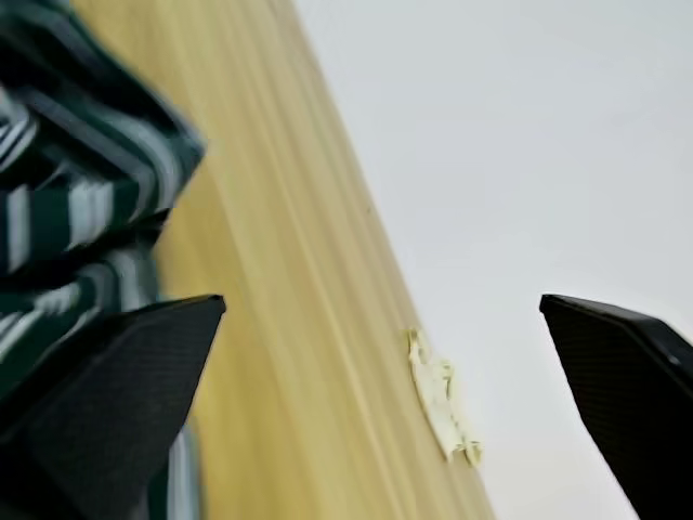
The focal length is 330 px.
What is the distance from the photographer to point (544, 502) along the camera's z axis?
59.4cm

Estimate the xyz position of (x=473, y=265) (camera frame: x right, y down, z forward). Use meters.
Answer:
(0.253, -0.025, 0.697)

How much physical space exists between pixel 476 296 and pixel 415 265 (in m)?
0.145

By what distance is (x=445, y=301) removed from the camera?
0.705 m

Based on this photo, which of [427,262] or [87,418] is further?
[427,262]

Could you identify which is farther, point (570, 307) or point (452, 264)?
point (452, 264)

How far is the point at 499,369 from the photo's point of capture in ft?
2.130

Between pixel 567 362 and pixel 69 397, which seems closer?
pixel 69 397

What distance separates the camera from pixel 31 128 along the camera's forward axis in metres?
0.142

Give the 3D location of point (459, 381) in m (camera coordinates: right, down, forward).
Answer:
(0.214, 0.212, 0.670)

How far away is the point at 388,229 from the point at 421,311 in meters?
0.205

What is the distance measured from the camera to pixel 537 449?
609mm

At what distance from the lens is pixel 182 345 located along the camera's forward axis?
0.244 feet

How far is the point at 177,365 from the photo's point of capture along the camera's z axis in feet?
0.242

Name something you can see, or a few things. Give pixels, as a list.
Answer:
- cloth (75, 184)

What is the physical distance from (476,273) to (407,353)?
23.7cm

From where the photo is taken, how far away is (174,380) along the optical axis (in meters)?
0.075
